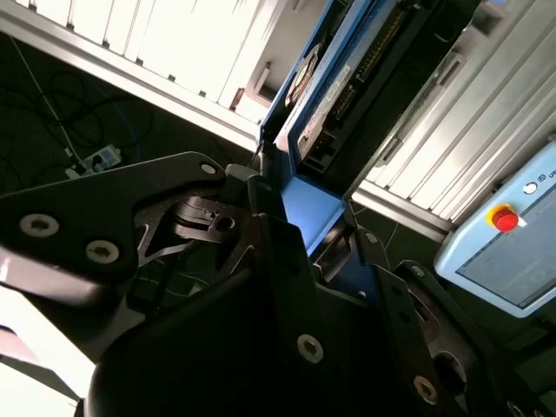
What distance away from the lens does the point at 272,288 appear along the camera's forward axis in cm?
7.5

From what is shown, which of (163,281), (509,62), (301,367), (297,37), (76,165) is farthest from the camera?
(163,281)

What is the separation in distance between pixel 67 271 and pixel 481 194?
1.788 ft

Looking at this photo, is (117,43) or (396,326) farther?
(117,43)

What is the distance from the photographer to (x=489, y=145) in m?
0.454

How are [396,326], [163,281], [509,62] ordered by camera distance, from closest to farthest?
[396,326]
[509,62]
[163,281]

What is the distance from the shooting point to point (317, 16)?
36.7 cm

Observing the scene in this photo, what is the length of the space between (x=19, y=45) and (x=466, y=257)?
56.95 inches

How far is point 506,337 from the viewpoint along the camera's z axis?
184.2 centimetres

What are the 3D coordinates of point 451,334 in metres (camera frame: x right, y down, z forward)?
(0.053, 0.038, 0.103)

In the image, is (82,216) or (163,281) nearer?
(82,216)

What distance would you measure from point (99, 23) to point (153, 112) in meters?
0.924

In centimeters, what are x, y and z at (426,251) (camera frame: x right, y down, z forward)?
(71.2, 21.2, 162.1)

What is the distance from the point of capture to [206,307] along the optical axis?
0.233ft

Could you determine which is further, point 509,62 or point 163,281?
point 163,281

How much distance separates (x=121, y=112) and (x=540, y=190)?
1.261 meters

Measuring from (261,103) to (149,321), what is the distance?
38.4cm

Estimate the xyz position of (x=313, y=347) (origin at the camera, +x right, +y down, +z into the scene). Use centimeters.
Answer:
(0.7, 2.8, 6.7)

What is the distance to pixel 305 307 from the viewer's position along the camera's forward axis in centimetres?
7.4

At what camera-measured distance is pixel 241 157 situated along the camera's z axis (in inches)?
53.08

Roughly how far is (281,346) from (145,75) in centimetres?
41.8

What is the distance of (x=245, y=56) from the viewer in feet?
1.300

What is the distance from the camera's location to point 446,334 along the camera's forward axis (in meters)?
0.104
